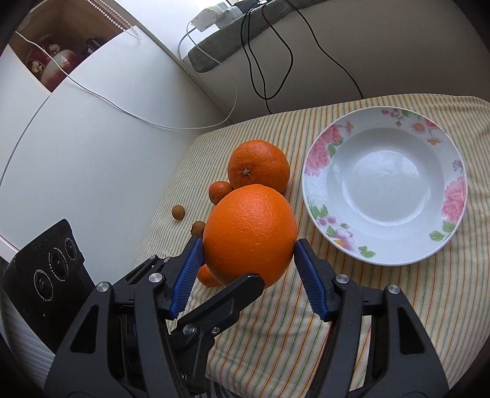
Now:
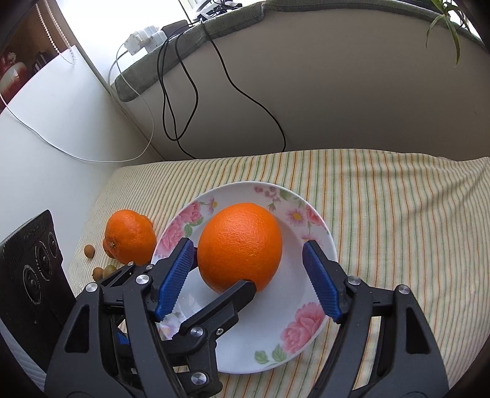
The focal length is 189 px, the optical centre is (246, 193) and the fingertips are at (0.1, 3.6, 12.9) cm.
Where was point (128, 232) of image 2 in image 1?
[267, 155]
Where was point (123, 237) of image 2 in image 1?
[263, 160]
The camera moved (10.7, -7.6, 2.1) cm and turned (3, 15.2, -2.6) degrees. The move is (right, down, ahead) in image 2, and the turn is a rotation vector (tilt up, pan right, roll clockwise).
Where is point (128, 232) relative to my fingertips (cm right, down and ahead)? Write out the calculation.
Match in image 1: (267, 155)
Lens distortion: too large to triangulate
Depth by eye ≈ 18.4 cm
Right of the camera ≈ -13.6 cm
Down from the camera ≈ 4.5 cm
From the fingertips = (right, down, depth) - fingertips = (-13.6, 4.5, 18.4) - (0.1, 3.6, 12.9) = (-13.7, 0.9, 5.5) cm
If I closed now, would that point be between the fingertips? no
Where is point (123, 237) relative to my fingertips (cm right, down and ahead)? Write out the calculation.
Match in image 1: (263, 160)
Lens distortion: too large to triangulate
Depth by eye ≈ 18.0 cm
Right of the camera ≈ -14.1 cm
Down from the camera ≈ 5.1 cm
From the fingertips = (right, down, depth) - fingertips = (-14.1, 5.1, 18.0) - (0.1, 3.6, 12.9) = (-14.2, 1.5, 5.1) cm
If I closed now, would that point be between the fingertips? no
